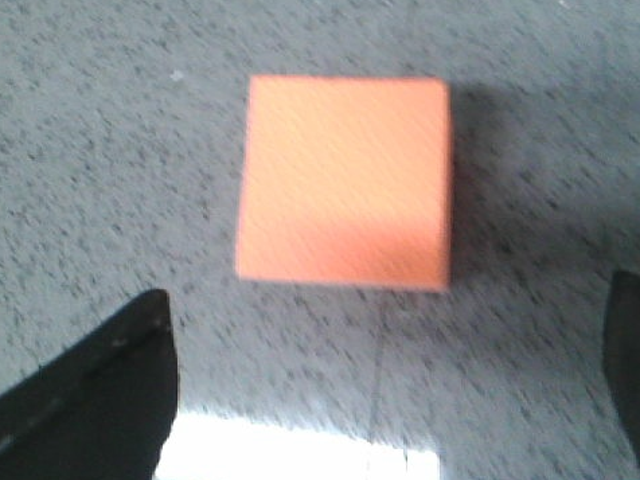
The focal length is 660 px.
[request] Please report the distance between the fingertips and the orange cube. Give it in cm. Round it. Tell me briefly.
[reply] 8 cm from the fingertips.
